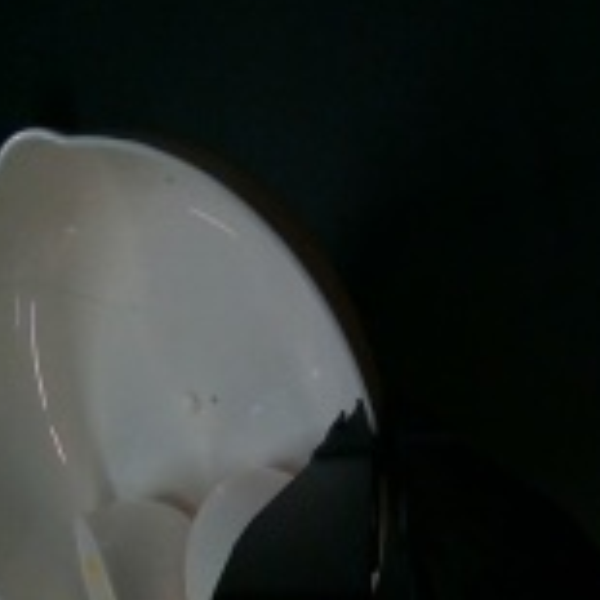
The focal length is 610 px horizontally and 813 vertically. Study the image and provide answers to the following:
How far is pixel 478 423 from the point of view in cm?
21.3

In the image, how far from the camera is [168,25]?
259 mm

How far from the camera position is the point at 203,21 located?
25.1cm

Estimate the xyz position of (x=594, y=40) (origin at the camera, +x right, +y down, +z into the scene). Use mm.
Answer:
(96, -63, 194)

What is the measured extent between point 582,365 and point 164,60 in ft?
0.612

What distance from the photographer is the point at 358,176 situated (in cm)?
22.6

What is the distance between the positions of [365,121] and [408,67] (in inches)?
0.82

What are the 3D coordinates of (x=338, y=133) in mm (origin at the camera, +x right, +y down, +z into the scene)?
(15, -46, 230)

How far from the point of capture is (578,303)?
0.198 m

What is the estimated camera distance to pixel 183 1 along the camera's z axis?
0.255m

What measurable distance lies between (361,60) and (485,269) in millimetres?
73

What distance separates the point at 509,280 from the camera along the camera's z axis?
0.680ft

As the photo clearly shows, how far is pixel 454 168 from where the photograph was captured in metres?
0.213

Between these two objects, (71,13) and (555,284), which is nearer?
(555,284)

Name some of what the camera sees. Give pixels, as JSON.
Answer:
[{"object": "pan", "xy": [129, 404]}]

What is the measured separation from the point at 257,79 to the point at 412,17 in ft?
0.204
